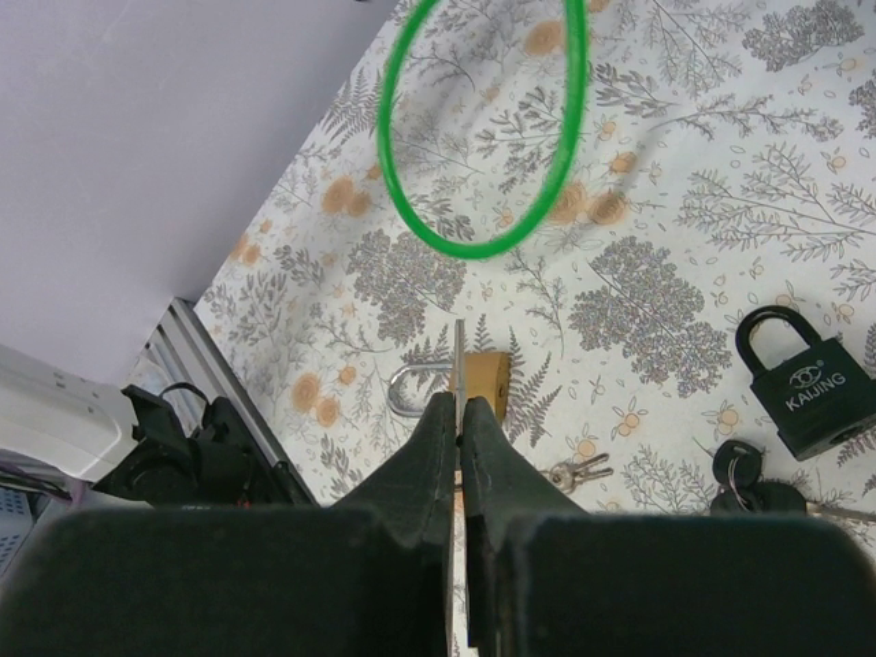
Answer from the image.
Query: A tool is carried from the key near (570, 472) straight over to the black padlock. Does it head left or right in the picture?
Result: Right
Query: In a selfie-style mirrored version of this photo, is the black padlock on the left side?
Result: Yes
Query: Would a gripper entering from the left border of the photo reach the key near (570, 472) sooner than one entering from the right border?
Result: No
